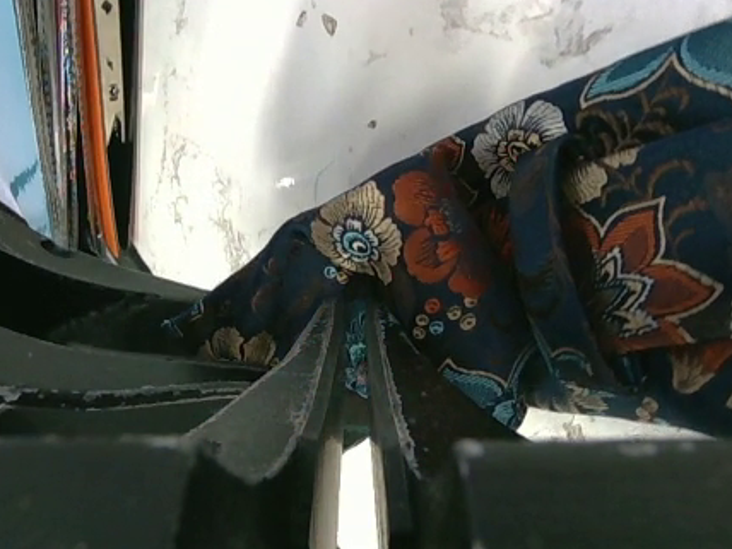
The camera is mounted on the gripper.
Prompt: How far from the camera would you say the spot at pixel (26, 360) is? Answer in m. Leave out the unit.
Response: 0.124

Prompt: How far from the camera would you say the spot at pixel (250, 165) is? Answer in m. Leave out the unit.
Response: 0.218

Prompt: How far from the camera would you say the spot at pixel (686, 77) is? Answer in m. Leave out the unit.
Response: 0.097

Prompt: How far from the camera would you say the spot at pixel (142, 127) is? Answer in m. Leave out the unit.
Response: 0.274

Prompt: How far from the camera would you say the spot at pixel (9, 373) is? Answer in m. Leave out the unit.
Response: 0.118

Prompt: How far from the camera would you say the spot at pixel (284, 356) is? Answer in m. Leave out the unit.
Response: 0.112

